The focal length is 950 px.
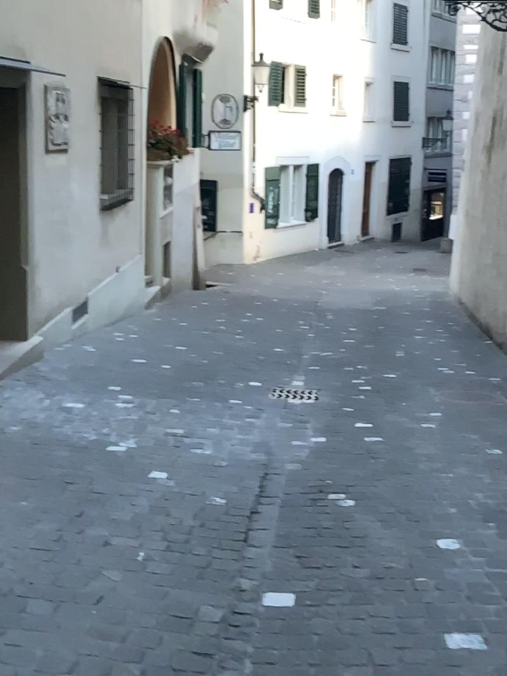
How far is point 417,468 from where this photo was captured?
15.4 feet

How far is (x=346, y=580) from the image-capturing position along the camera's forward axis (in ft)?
11.0

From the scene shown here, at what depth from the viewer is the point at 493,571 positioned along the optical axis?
3423 millimetres

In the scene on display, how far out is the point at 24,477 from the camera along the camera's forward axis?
171 inches

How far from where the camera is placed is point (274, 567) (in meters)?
3.49

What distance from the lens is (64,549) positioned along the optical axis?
3.55 m

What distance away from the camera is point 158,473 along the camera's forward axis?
4581 millimetres

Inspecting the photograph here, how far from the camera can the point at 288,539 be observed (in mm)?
3762
